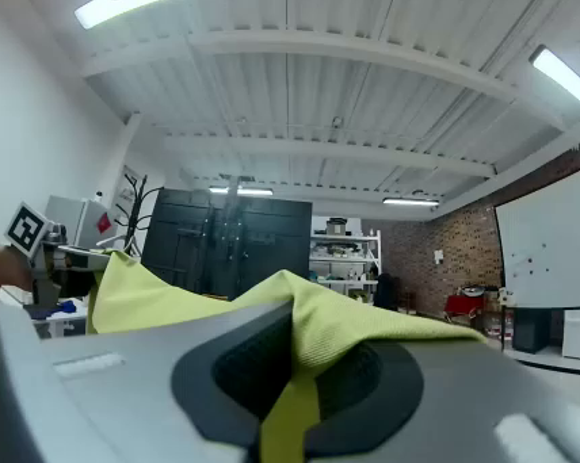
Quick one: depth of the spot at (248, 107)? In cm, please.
It's about 210.7 cm away.
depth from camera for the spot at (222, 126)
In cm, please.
Roughly 248.5 cm from the viewpoint.
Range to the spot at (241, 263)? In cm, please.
Close to 135.3 cm.
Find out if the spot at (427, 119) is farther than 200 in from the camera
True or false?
false
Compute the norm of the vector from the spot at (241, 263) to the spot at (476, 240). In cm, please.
Straight line: 404.5 cm.
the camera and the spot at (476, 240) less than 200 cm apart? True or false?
false
